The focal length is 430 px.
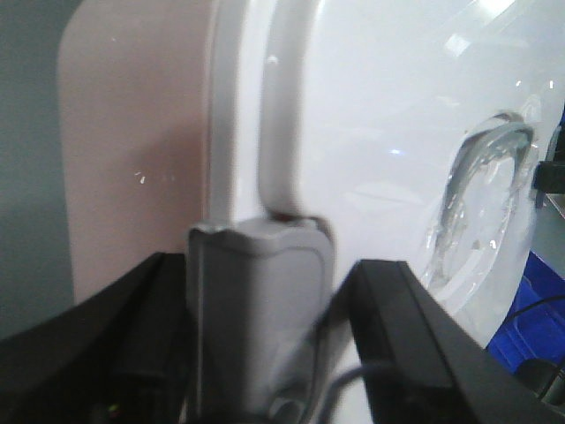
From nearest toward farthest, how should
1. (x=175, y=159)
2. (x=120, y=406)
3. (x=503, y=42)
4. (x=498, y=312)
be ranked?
(x=120, y=406)
(x=175, y=159)
(x=503, y=42)
(x=498, y=312)

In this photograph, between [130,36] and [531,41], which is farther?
[531,41]

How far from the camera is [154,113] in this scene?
98mm

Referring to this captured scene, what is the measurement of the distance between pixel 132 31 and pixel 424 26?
7.5 cm

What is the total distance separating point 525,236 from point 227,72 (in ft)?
1.09

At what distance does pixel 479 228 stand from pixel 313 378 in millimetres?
148

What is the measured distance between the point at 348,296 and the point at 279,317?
0.03 m

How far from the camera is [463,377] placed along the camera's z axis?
6.7cm

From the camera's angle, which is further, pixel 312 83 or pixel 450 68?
pixel 450 68

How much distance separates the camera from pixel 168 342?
80 millimetres

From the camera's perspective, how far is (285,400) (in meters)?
0.10

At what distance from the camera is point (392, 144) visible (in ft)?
0.40

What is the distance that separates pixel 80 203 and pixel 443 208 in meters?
0.13

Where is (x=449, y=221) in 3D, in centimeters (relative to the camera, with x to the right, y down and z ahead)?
(7.3, 1.2, 18.1)

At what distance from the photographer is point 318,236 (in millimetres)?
95

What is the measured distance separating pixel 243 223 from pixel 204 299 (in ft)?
0.06

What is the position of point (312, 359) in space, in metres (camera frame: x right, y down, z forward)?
(0.010, 0.041, 0.108)

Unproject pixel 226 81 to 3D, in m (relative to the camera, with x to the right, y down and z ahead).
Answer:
(-0.009, -0.022, 0.085)

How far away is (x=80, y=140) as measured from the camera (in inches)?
4.68

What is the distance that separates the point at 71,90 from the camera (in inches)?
4.56

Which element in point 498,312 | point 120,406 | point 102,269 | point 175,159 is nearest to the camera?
point 120,406

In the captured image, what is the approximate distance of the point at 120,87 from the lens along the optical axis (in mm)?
104
